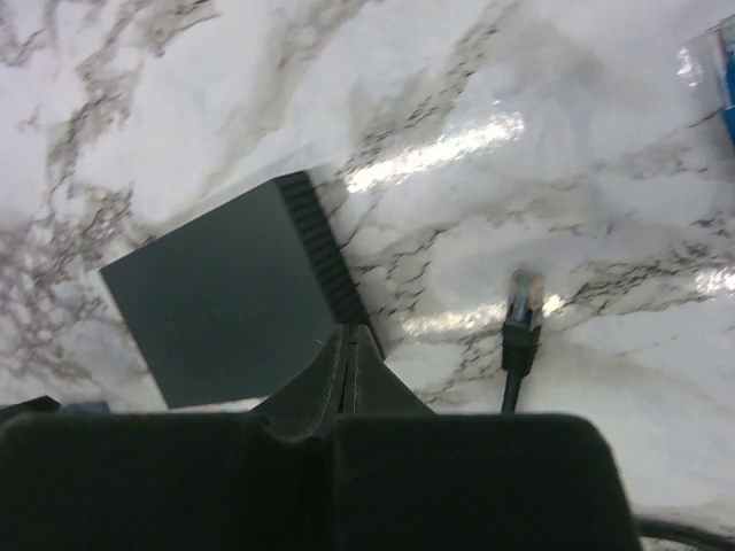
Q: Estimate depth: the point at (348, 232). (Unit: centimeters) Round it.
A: approximately 21 centimeters
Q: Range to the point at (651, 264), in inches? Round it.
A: approximately 6 inches
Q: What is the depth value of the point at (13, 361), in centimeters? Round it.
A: approximately 44 centimeters
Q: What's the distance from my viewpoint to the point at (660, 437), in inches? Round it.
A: approximately 7 inches
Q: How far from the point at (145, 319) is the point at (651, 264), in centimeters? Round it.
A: approximately 26 centimeters
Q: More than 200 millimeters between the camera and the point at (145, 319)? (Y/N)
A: Y
